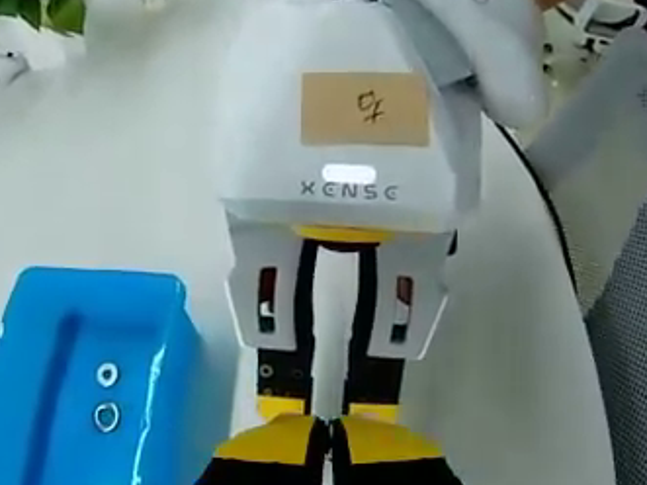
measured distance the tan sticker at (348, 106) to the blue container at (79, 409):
24.3 centimetres
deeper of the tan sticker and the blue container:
The blue container
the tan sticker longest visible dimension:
2.6 centimetres
